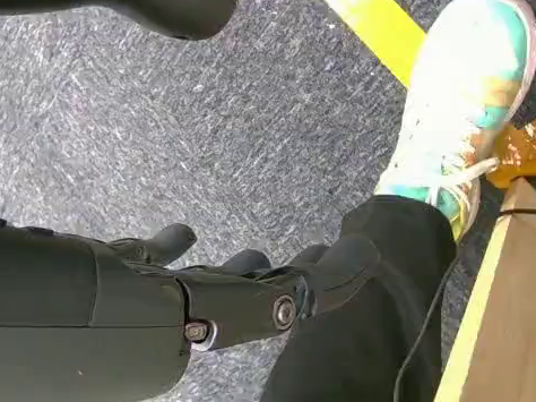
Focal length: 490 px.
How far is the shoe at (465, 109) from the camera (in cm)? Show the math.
True size ≈ 10.5 cm
Endpoints: (410, 87), (505, 125)
Size in pixels = √((505 − 410)² + (125 − 87)²) = 102 px
Depth = focal length × true size ÷ size in pixels = 490 × 10.5 ÷ 102 = 50.4 cm
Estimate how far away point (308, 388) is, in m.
0.41
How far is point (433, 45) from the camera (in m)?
0.52
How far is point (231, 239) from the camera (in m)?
0.84
